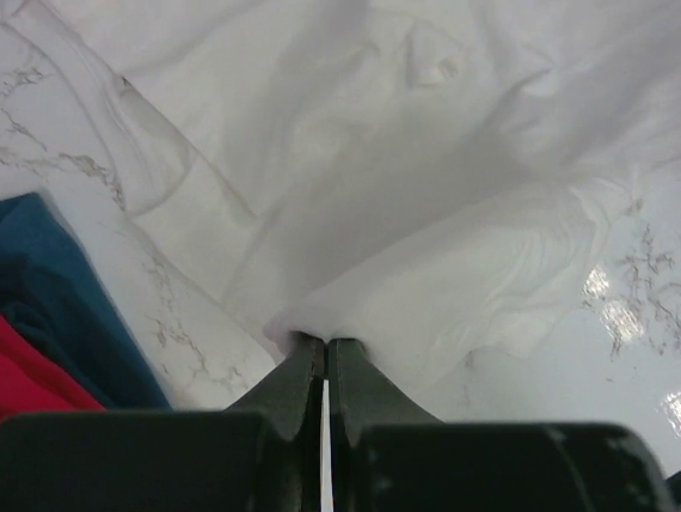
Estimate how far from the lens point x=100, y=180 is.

Approximately 29.7cm

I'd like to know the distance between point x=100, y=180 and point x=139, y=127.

Approximately 4.2cm

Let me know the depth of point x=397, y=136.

Approximately 28.5cm

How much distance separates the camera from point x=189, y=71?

Approximately 28.6cm

